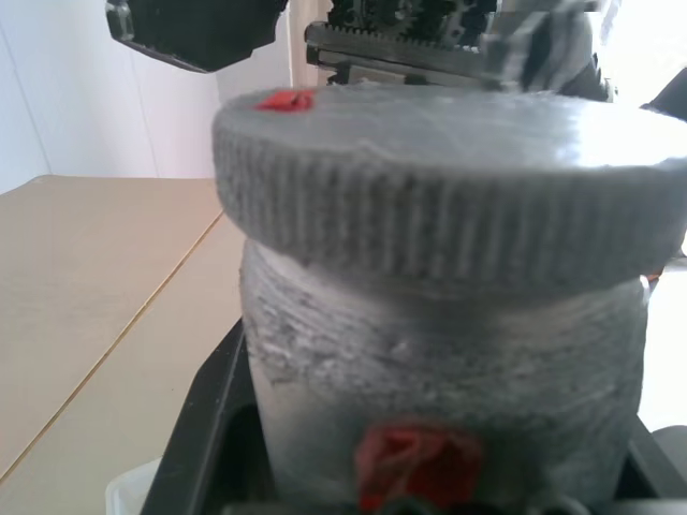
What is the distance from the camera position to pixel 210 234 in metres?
0.561

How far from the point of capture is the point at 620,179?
46mm

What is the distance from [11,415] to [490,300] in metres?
0.376

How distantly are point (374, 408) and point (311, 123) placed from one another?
0.135 feet

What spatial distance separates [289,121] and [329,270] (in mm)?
24

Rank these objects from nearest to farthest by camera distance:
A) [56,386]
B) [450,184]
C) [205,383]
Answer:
[450,184] → [205,383] → [56,386]

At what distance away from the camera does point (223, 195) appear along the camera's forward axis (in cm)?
6.0

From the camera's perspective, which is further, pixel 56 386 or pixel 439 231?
pixel 56 386

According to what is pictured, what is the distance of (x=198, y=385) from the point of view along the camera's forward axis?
0.068m

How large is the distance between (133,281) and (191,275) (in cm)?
6.2

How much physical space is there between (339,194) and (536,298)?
0.027 metres

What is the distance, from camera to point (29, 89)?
770 millimetres

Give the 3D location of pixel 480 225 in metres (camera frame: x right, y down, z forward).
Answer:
(0.015, -0.004, 0.047)

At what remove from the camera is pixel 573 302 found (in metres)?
0.054

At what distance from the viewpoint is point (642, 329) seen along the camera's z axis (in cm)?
6.1

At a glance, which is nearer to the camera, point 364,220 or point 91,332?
point 364,220

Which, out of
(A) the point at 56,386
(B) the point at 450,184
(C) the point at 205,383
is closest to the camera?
(B) the point at 450,184

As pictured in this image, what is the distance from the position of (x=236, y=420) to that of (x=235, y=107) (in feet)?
0.161

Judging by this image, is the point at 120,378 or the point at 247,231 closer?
the point at 247,231

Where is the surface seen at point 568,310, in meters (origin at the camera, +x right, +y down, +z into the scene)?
(0.029, 0.007, 0.054)

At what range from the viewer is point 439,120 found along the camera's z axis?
65 millimetres

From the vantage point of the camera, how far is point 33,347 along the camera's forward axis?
0.365 metres

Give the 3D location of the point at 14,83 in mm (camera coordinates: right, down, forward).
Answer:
(-592, -316, 743)
